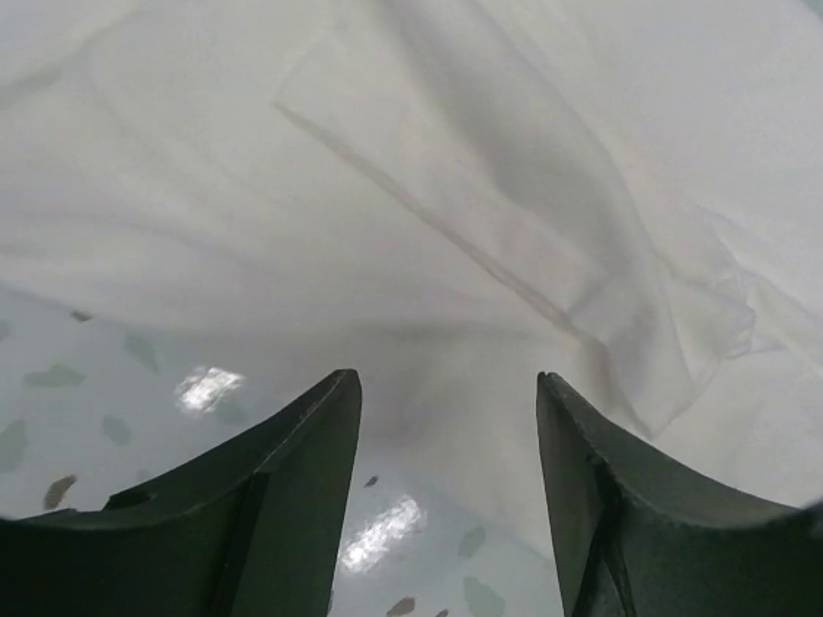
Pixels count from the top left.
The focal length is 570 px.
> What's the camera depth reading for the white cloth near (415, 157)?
20.2 cm
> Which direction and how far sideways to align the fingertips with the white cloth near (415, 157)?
left: 1.3 cm
